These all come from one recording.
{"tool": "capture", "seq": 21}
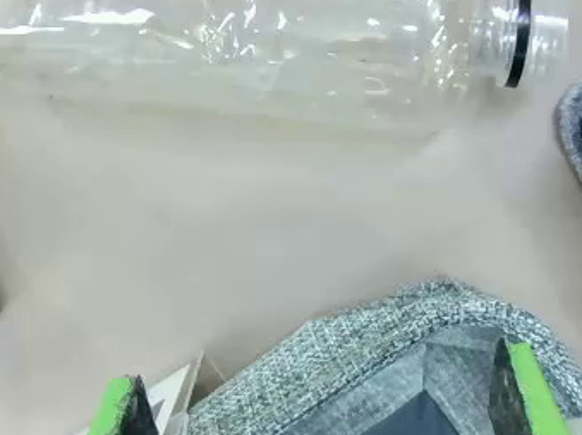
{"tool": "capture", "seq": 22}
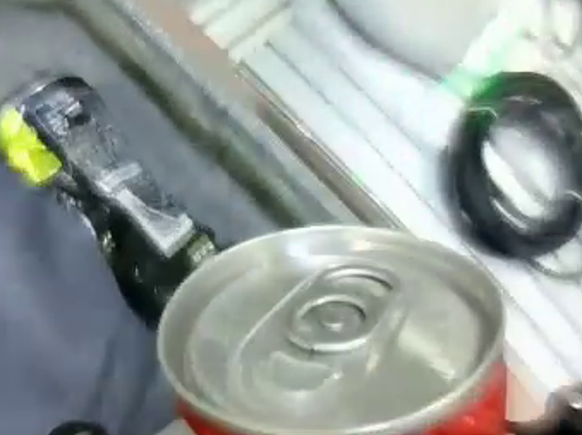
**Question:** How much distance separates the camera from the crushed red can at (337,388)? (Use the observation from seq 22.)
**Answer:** approx. 97 mm

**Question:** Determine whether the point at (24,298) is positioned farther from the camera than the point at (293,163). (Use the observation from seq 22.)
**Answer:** yes

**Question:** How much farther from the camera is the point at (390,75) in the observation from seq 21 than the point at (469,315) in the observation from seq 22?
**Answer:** 79 mm

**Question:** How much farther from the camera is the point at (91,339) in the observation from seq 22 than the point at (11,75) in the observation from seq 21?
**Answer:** 67 mm

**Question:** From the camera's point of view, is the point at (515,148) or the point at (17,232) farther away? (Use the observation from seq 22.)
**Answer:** the point at (515,148)

